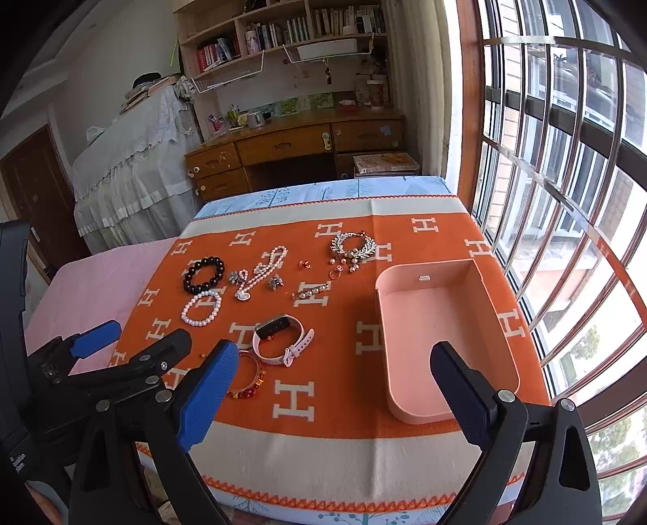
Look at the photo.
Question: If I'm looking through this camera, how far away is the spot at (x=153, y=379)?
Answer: The spot at (x=153, y=379) sits about 0.079m away.

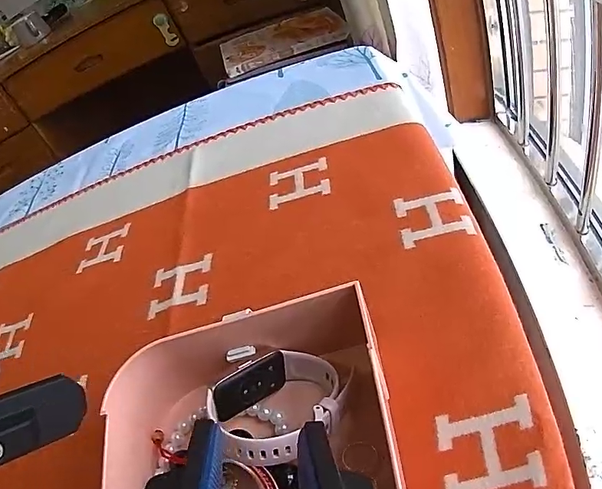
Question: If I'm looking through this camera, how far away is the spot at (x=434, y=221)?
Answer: The spot at (x=434, y=221) sits about 0.285m away.

